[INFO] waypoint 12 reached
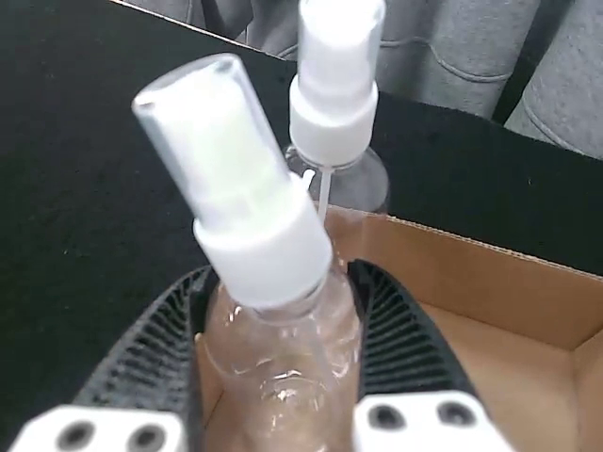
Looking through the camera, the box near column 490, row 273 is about 18.7 cm away.
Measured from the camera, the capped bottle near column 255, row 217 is 8.6 cm away.
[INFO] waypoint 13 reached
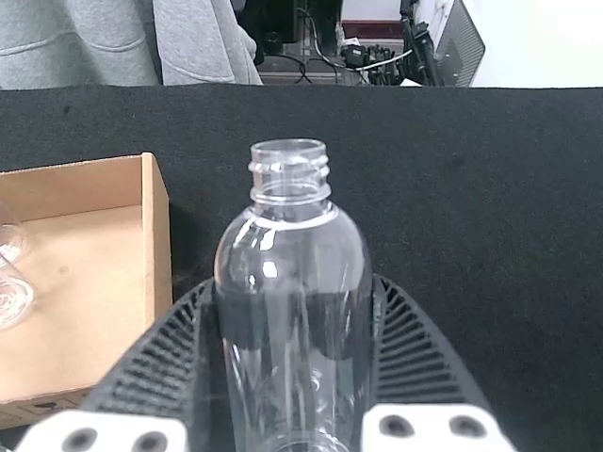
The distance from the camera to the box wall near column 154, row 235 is 26.2 cm.
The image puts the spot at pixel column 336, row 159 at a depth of 35.7 cm.
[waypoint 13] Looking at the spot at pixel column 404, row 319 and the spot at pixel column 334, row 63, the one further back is the spot at pixel column 334, row 63.
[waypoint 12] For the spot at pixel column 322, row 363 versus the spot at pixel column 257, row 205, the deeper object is the spot at pixel column 322, row 363.
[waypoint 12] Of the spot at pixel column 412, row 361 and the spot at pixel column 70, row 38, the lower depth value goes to the spot at pixel column 412, row 361.
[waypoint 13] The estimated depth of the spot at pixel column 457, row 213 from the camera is 32.5 cm.
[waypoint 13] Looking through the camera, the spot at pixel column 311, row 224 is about 10.4 cm away.
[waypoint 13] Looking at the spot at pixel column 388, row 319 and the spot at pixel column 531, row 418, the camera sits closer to the spot at pixel column 388, row 319.
